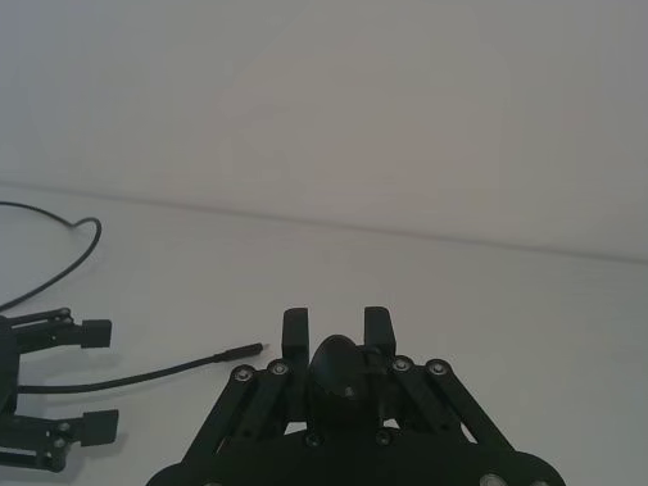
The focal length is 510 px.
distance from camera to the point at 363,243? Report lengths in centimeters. 53 centimeters
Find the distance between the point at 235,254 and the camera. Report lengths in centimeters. 52 centimeters
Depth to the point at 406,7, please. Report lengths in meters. 0.49 meters
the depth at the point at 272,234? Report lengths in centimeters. 56 centimeters
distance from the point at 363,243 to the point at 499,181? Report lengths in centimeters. 17 centimeters
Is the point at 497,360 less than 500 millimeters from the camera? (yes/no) yes
